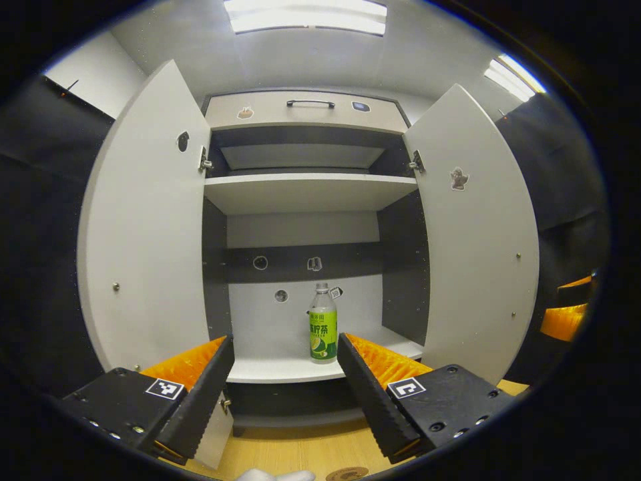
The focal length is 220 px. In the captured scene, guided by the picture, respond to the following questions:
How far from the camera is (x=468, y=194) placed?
0.962 feet

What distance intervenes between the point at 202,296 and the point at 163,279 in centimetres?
12.7

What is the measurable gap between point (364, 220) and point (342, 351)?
56.8 cm

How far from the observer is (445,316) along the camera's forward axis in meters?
0.35

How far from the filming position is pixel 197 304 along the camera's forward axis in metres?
0.28

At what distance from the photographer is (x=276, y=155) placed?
1.741 ft

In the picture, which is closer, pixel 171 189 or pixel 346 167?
pixel 171 189

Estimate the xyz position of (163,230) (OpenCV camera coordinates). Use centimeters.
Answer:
(-18.0, -1.4, 20.3)

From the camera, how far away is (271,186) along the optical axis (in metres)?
0.40

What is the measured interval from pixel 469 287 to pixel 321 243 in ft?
1.40

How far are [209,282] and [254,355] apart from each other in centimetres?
23.8

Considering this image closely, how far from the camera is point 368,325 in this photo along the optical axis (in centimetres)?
63.9

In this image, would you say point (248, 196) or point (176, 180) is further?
point (248, 196)

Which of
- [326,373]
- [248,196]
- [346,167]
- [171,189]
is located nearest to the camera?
[171,189]

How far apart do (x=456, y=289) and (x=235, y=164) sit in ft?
2.10

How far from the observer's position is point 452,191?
332 mm

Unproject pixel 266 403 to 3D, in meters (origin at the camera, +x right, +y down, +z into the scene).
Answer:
(-0.127, 0.511, 0.419)

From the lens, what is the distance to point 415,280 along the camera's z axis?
0.48m

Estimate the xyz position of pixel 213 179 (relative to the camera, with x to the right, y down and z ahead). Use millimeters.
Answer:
(-192, -129, 347)

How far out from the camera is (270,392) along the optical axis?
0.48m

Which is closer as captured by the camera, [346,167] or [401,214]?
[401,214]

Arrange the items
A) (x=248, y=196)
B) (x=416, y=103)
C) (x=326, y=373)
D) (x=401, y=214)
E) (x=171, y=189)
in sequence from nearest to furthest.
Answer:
(x=171, y=189), (x=326, y=373), (x=248, y=196), (x=401, y=214), (x=416, y=103)

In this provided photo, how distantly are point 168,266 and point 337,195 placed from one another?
1.280 feet
